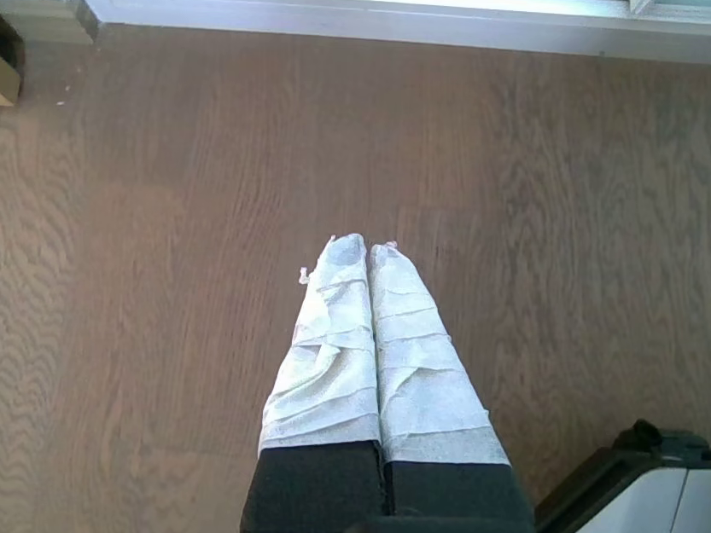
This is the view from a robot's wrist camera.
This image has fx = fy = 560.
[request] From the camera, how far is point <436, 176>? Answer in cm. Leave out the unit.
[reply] 72.8
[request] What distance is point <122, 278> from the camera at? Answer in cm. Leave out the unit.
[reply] 68.2
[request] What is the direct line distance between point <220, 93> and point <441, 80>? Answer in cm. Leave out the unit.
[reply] 29.4
